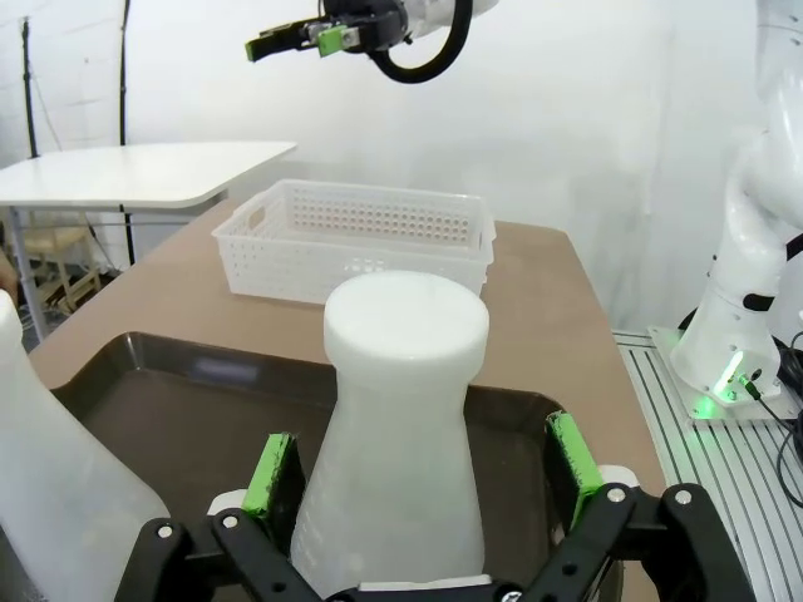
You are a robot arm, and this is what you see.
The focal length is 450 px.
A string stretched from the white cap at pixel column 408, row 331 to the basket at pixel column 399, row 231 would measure 506 millimetres.
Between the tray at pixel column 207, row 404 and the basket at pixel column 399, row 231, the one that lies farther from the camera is the basket.
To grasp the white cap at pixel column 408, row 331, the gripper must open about 44 millimetres.
